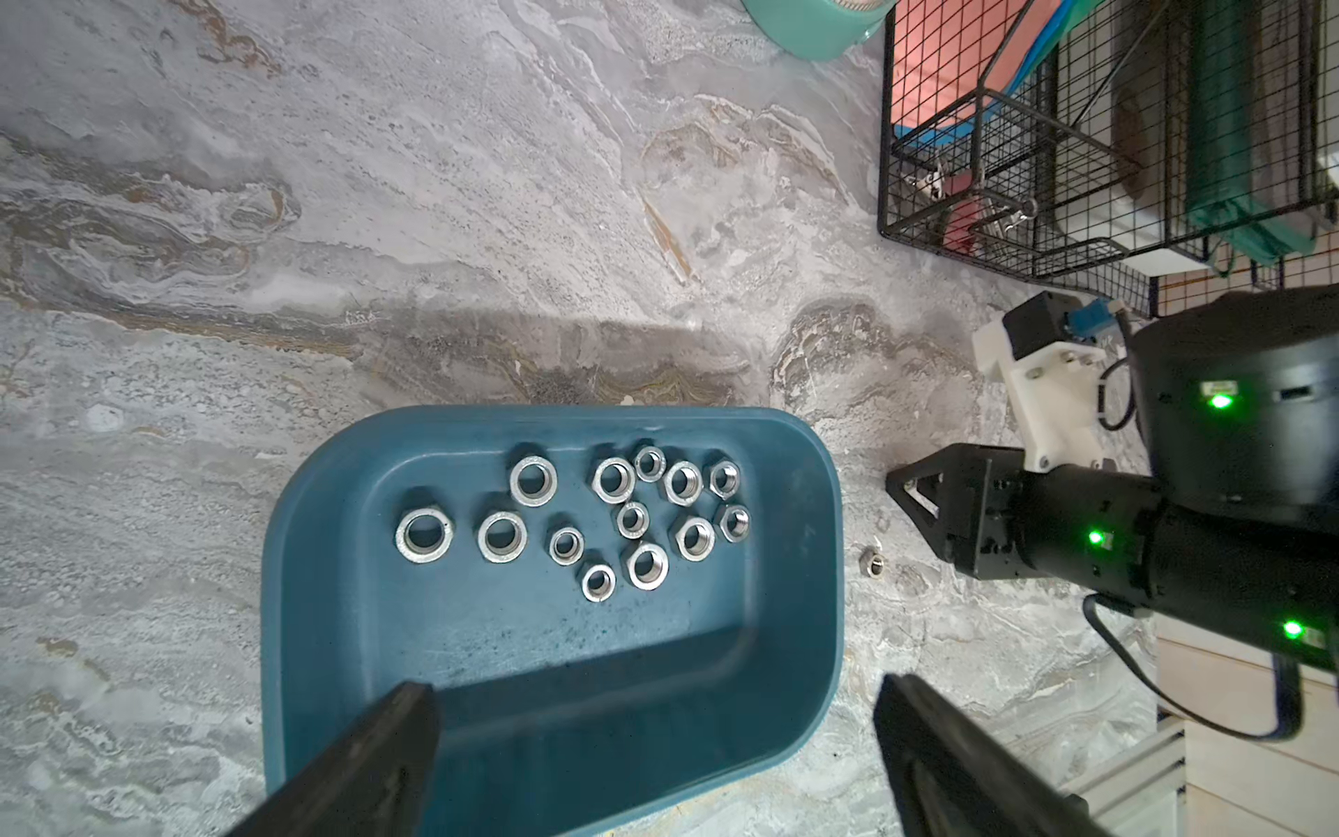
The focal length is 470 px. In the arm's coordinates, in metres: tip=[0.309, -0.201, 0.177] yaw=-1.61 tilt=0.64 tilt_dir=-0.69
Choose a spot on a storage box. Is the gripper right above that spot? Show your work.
Storage box: pixel (831, 615)
Spot straight below the gripper: (529, 543)
Gap right in the picture ≈ 0.148 m
Gap up in the picture ≈ -0.038 m
Picture right, in the arm's axes = (cos(yaw), sin(yaw)) = (cos(-1.61), sin(-1.61)) = (-0.039, -0.999)
Picture up, in the arm's axes = (-sin(yaw), cos(yaw)) = (0.999, -0.039)
Move = gap right · picture right + gap up · picture up = 0.148 · (-0.039, -0.999) + (-0.038) · (0.999, -0.039) = (-0.044, -0.146) m
Target = tip + move = (0.309, -0.201) + (-0.044, -0.146) = (0.265, -0.347) m
Distance to move = √((-0.044)² + (-0.146)²) = 0.152 m
Lined up (within 0.02 m)? 0.152 ≥ 0.02, so no
